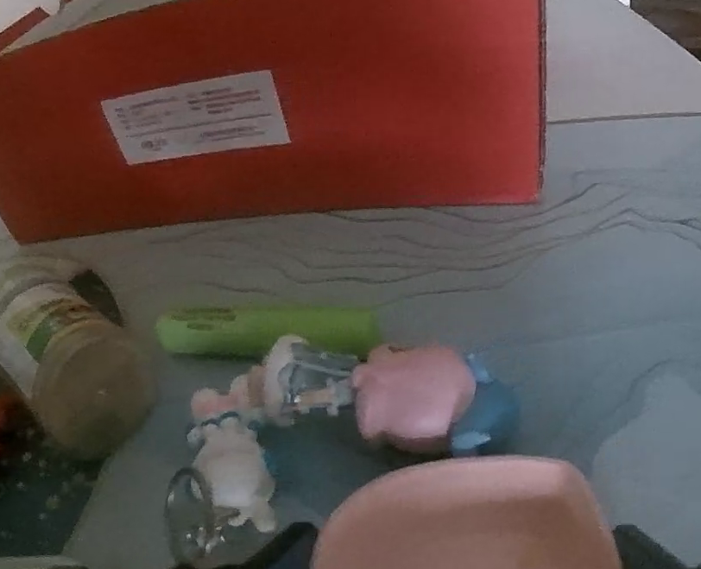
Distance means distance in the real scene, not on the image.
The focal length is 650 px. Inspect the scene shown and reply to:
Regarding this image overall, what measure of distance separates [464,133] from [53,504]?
0.193 metres

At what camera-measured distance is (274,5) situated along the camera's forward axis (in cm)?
20.6

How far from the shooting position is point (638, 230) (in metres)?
0.229

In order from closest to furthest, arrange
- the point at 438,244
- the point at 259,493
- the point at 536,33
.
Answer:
the point at 259,493
the point at 536,33
the point at 438,244

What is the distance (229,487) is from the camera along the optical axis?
0.523 ft

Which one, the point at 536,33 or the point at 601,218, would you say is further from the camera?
the point at 601,218

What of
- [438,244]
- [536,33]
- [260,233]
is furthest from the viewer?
[260,233]

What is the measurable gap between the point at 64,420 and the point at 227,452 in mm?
58

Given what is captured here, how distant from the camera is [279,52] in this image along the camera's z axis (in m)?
0.220

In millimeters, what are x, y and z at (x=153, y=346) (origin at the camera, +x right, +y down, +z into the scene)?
(-75, 21, 234)

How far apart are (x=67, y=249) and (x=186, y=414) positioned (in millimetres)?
145

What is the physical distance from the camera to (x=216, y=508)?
159 mm

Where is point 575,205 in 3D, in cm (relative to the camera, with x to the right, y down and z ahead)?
(8.9, -3.3, 24.6)

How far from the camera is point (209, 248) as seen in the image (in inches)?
10.73

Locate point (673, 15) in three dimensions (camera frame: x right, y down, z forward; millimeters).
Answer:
(1258, -1170, 2250)

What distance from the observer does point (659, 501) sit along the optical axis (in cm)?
14.6

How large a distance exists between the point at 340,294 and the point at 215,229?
8.1 centimetres

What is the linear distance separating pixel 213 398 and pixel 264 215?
0.111 m

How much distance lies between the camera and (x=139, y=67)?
231 mm

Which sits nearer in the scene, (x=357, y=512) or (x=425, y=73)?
(x=357, y=512)

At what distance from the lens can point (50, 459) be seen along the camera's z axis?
0.658 ft

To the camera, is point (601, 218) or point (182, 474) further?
point (601, 218)

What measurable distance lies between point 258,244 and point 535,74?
128 mm
